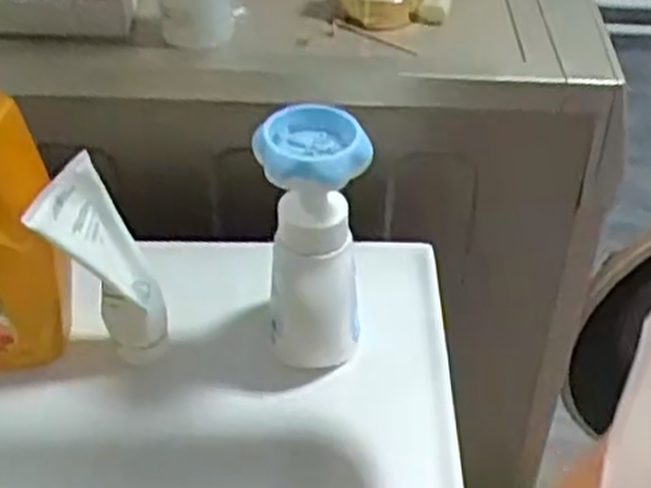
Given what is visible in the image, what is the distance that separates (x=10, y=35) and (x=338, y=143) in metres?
0.319

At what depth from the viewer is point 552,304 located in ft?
3.148

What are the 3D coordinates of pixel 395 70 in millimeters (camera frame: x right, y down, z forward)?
(55, -136, 700)

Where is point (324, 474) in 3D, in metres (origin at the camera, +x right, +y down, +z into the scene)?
(0.000, 0.160, 0.637)

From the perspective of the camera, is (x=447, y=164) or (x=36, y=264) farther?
(x=447, y=164)

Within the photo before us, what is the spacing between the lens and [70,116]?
73.3 centimetres

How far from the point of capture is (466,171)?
0.799 m

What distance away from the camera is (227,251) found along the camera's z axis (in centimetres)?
72.6

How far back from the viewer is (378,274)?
70.3 cm

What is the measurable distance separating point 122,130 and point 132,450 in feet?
0.847

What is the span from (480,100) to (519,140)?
0.236 ft

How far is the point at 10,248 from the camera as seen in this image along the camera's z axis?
56.9 cm

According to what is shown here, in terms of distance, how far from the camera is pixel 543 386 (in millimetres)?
1026

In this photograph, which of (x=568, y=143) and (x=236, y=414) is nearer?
(x=236, y=414)

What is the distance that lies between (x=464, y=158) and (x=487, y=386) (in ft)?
1.149

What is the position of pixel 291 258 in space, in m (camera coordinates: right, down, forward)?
(-0.021, 0.009, 0.593)

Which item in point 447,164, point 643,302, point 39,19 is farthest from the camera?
point 643,302

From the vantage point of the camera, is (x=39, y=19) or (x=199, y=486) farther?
(x=39, y=19)

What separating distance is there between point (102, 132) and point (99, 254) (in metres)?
0.179

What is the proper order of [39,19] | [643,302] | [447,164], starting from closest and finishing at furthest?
[39,19] < [447,164] < [643,302]

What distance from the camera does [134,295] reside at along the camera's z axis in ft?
2.015

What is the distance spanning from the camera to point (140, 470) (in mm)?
631

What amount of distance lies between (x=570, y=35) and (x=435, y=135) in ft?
1.339
